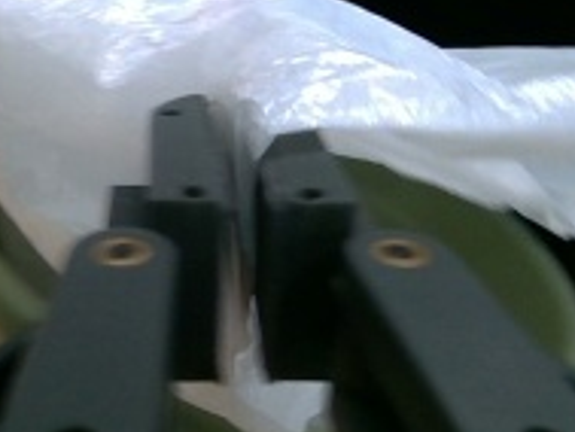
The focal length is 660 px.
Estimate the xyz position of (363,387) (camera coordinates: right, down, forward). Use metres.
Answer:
(0.008, 0.019, 0.076)

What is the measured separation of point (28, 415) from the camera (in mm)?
50

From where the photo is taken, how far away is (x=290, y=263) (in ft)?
0.28

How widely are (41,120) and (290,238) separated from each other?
0.08 metres

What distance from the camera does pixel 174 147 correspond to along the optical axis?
9.5 centimetres

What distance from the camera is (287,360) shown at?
90 mm

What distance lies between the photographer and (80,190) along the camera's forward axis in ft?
0.46

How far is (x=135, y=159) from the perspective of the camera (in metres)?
0.14

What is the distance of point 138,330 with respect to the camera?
0.06 metres

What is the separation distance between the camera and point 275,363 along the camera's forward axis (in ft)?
0.30

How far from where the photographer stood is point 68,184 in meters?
0.14

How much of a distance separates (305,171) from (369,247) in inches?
0.74

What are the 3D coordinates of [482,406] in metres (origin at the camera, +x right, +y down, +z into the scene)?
(0.015, 0.015, 0.055)

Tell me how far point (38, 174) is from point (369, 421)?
0.10 meters

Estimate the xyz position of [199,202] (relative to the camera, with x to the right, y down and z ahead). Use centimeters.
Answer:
(-1.1, -0.2, 8.3)
